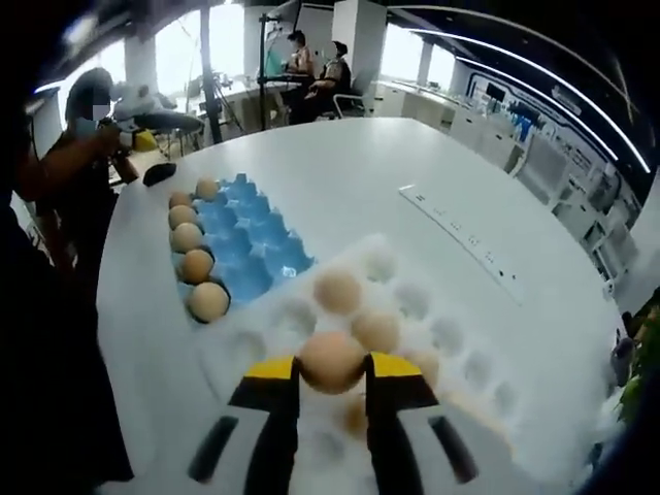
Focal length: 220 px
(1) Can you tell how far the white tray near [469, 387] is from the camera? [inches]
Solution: 5.6 inches.
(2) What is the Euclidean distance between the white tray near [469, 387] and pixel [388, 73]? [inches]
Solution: 222.8 inches.
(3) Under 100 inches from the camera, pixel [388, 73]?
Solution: No.
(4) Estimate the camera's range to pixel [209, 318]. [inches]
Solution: 6.7 inches.
